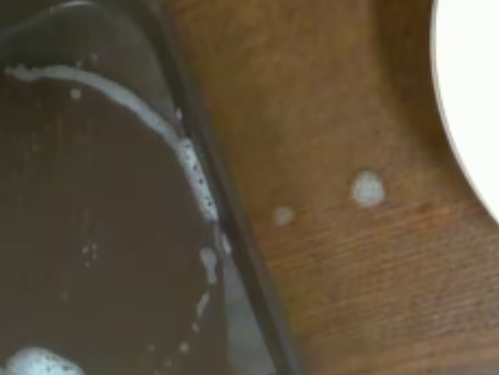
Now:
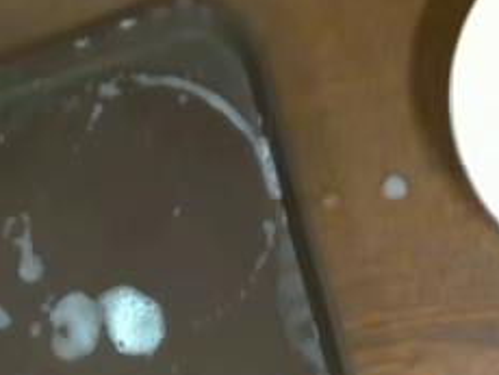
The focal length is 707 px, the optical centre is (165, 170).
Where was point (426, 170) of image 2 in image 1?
[406, 161]
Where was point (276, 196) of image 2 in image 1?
[212, 215]
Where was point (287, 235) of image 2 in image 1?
[232, 266]
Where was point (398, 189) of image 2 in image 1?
[371, 191]
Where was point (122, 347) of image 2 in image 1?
out of view
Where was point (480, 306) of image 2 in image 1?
[494, 340]
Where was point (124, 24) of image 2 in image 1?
out of view
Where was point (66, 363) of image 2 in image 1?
out of view
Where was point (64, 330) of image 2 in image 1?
out of view
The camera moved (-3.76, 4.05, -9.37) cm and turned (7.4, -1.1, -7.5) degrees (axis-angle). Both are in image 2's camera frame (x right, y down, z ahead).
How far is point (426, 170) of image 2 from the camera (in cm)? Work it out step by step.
Match in image 1: (406, 161)
Lens distortion: small
With the camera's turn undone = (406, 161) rotated by (-7.4, 1.1, 7.5) degrees = (417, 286)
Parallax in y = 286 − 170 = 116 px
Pixels from centre = 286 − 170 = 116 px
Depth = (focal length × move down − pixels from centre × move ahead) ÷ parallax = (707 × 4.05 − 116 × (-9.37)) ÷ 116 = (2863.35 − (-1086.92)) ÷ 116 = 3950.27 ÷ 116 = 34.1 cm
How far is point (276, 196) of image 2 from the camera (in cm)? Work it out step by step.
Match in image 1: (212, 215)
Lens distortion: small
With the camera's turn undone = (212, 215) rotated by (-7.4, 1.1, 7.5) degrees = (214, 315)
Parallax in y = 315 − 196 = 119 px
Pixels from centre = 315 − 170 = 145 px
Depth = (focal length × move down − pixels from centre × move ahead) ÷ parallax = (707 × 4.05 − 145 × (-9.37)) ÷ 119 = (2863.35 − (-1358.65)) ÷ 119 = 4222 ÷ 119 = 35.5 cm
